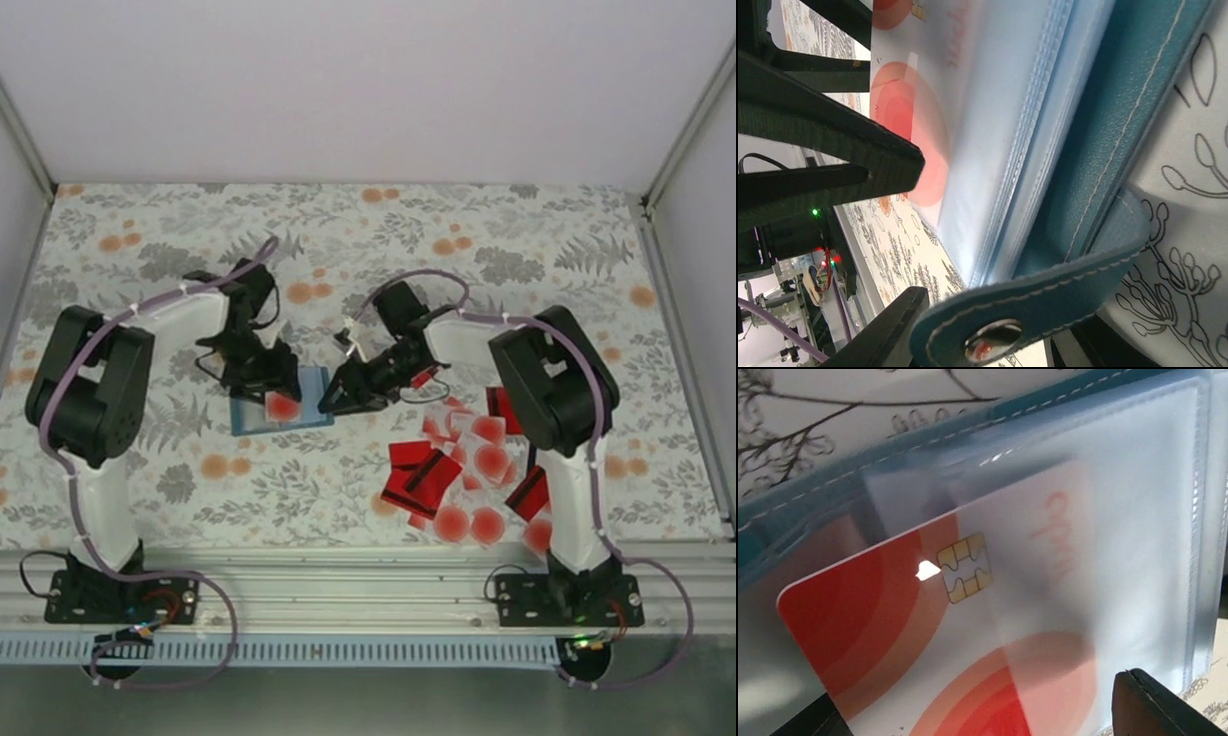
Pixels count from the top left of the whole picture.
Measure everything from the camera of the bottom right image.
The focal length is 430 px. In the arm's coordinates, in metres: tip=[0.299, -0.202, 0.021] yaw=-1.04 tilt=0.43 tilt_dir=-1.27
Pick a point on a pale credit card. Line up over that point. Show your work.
Pale credit card: pixel (907, 646)
Where the gripper would land: (1001, 691)
Error right in the image ≈ -0.020 m
Error up in the image ≈ 0.027 m
Image right, in the arm's axes = (cos(yaw), sin(yaw)) = (cos(-1.04), sin(-1.04)) = (0.506, -0.862)
Image up, in the arm's axes = (-sin(yaw), cos(yaw)) = (0.862, 0.506)
Move = error right × image right + error up × image up = -0.020 × (0.506, -0.862) + 0.027 × (0.862, 0.506) = (0.013, 0.031) m
Goal = tip + move = (0.299, -0.202) + (0.013, 0.031) = (0.312, -0.171) m
Length of the move = √(0.013² + 0.031²) = 0.034 m
Lined up to begin with (within 0.02 m)? 0.034 ≥ 0.02, so no
